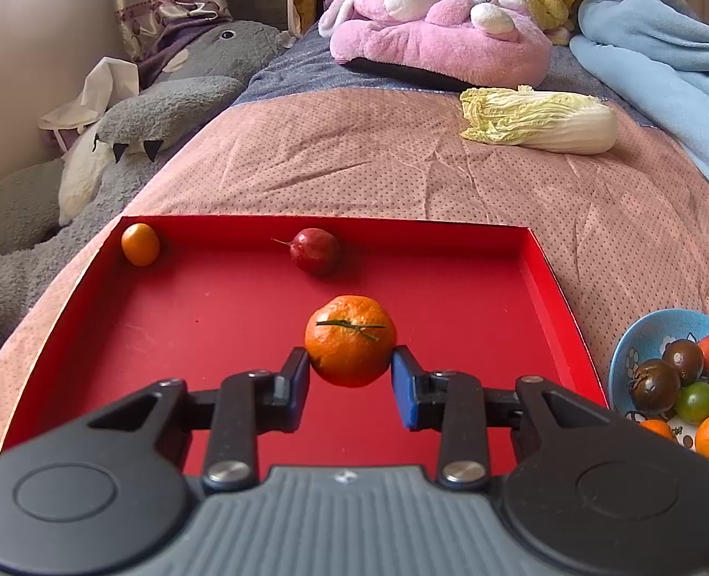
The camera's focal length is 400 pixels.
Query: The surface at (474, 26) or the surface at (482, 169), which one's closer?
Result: The surface at (482, 169).
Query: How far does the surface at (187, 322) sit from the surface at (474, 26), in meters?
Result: 0.548 m.
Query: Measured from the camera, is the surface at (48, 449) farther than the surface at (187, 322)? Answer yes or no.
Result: No.
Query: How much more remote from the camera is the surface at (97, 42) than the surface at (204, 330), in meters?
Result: 0.728 m.
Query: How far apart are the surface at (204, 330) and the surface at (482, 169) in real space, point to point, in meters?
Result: 0.322 m.
